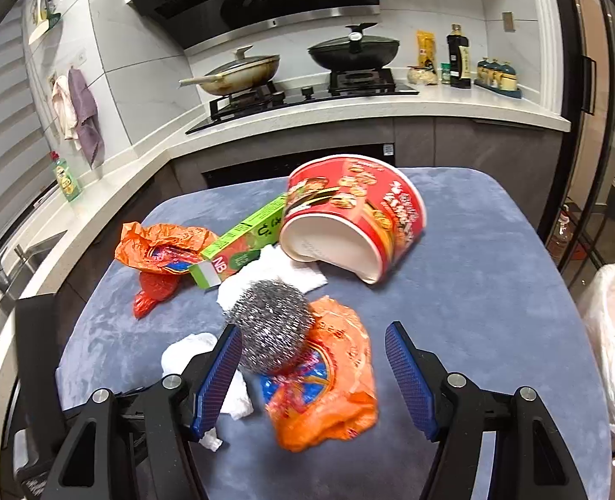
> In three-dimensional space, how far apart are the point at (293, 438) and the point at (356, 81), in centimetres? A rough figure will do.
97
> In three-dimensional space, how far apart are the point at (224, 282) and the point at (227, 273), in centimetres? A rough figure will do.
1
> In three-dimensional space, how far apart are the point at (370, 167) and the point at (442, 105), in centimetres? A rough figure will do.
51
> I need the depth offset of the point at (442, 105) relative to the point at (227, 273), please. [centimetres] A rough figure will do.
26
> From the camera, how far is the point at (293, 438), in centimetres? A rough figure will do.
14
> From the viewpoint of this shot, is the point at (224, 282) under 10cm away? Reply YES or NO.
NO
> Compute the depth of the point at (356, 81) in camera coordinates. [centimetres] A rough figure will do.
78
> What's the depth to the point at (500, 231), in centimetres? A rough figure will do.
27
